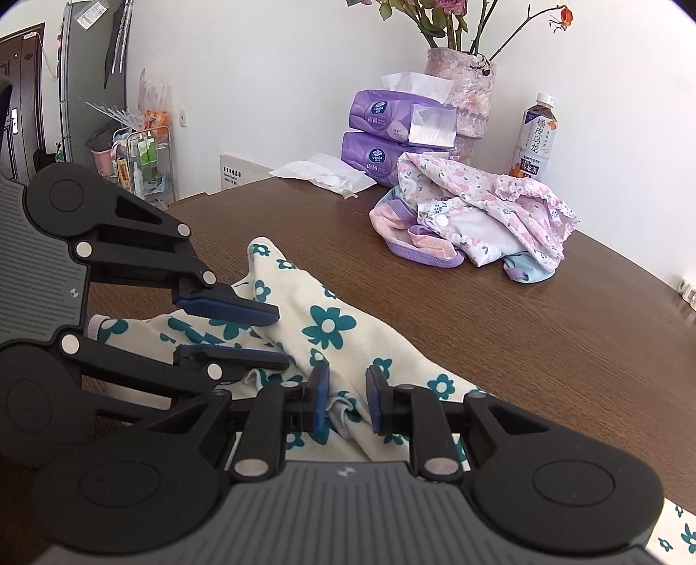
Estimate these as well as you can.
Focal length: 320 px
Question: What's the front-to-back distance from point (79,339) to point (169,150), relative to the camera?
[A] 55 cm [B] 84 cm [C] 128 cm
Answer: C

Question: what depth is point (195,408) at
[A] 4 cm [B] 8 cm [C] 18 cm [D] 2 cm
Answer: B

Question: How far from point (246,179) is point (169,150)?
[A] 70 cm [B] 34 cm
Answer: A

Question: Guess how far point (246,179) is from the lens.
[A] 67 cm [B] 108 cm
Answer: B

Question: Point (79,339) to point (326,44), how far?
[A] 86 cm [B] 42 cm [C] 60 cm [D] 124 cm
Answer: A

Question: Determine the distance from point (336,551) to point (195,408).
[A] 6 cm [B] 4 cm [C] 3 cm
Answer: A

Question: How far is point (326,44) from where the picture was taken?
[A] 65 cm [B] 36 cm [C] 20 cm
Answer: A

